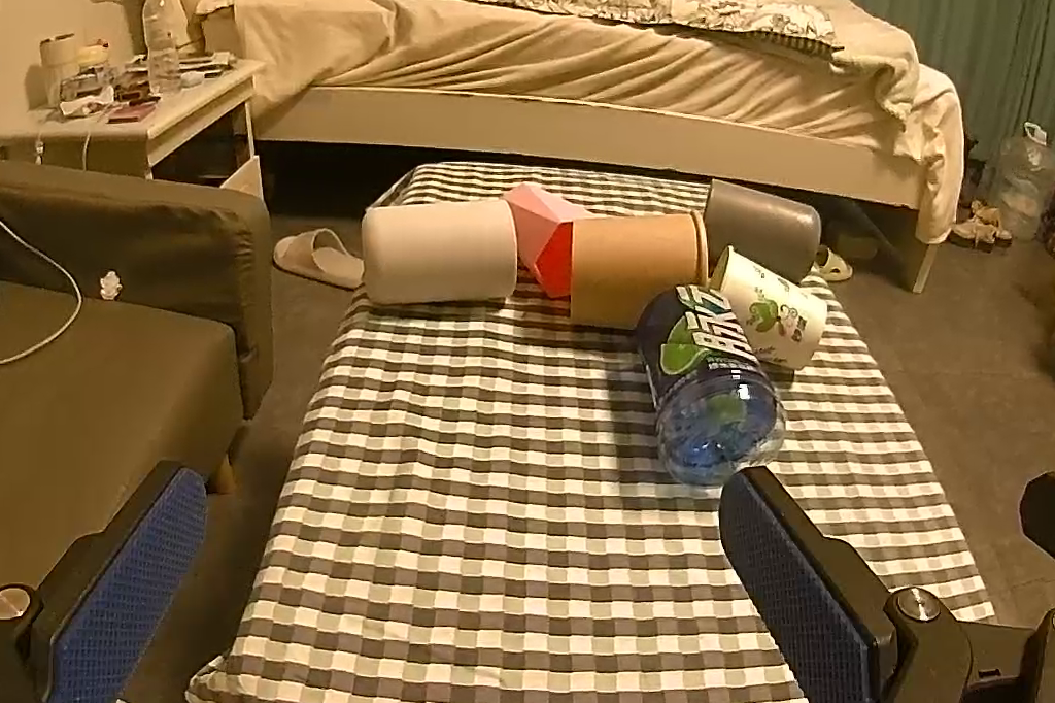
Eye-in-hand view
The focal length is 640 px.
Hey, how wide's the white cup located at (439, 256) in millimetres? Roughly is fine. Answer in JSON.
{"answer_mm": 68}
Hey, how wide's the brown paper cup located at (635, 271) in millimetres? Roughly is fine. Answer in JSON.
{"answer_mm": 87}
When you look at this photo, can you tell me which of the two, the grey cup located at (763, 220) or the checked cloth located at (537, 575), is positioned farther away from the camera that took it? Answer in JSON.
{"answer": "grey cup"}
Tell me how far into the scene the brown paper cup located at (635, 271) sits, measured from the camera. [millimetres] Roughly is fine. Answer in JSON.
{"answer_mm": 390}
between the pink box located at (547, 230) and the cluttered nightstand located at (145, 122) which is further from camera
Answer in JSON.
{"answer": "cluttered nightstand"}
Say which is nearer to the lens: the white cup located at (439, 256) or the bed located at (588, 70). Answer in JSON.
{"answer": "white cup"}
